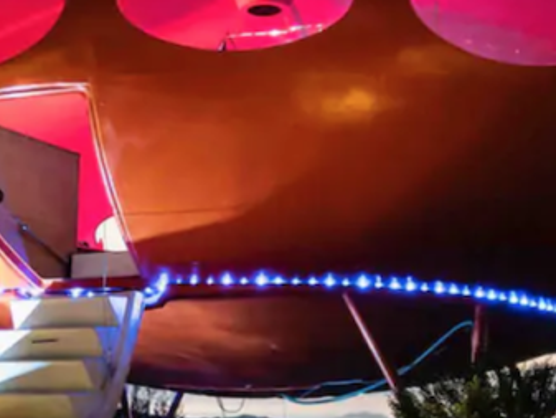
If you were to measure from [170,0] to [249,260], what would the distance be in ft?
17.4

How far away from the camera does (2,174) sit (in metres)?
11.2

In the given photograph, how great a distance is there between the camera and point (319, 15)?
1351 cm

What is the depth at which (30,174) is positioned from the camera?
11.7 metres

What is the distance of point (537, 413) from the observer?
8.63m

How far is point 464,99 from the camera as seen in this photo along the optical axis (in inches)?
342

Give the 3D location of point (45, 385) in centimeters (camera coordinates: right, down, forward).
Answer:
(-198, 150, 861)

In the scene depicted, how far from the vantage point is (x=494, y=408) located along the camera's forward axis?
8.60m

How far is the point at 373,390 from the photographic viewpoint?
502 inches

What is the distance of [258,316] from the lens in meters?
10.2

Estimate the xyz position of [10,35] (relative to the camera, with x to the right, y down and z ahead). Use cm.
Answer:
(-312, -202, 1177)

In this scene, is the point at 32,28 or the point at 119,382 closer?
the point at 119,382

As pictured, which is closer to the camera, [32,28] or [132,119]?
[132,119]

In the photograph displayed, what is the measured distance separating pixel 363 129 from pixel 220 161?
1.25m

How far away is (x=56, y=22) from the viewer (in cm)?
902

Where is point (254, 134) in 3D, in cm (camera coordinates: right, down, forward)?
(-20, -63, 858)

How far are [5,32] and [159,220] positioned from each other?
4124 mm

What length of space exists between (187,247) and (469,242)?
2565 mm

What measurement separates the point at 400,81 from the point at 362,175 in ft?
2.84

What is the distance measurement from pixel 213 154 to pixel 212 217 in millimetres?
601

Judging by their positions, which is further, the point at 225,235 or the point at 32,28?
the point at 32,28
